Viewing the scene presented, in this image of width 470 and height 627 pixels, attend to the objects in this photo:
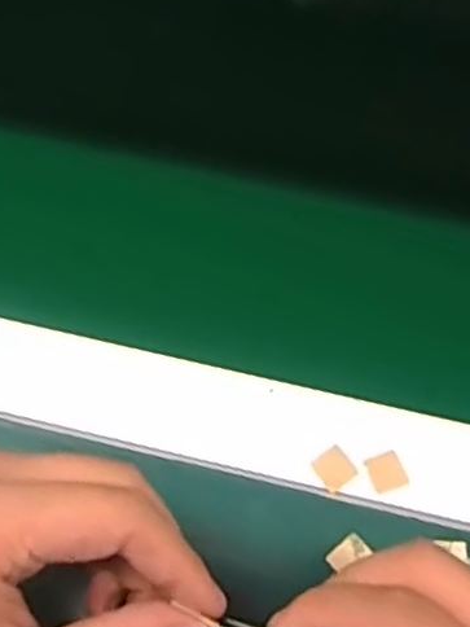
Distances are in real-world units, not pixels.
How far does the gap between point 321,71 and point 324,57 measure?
0.019m

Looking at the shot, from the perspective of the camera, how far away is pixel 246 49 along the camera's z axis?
105.0cm

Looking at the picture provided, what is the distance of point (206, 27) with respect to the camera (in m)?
1.040

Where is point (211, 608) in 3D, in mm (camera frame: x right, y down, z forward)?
(-7, 85, 248)

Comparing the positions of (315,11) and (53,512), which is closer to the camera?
(53,512)

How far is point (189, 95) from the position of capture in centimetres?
107.2

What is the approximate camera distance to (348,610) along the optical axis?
0.233 metres

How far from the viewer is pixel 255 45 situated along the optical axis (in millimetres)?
1047

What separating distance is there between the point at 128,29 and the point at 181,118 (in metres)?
0.144

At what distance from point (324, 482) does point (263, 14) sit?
2.715 feet

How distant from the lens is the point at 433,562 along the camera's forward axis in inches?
9.60

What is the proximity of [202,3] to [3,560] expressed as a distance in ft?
3.067

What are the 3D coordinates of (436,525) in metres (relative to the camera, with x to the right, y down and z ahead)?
(0.078, 0.082, 0.334)

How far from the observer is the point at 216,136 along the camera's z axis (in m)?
1.097

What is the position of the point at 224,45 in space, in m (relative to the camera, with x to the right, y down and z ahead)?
(-0.013, -0.355, 1.049)

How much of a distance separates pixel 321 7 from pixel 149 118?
0.271 metres

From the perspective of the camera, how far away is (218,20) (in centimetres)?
103.7

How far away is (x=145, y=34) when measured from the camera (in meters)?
1.064

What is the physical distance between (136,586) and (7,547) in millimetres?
69
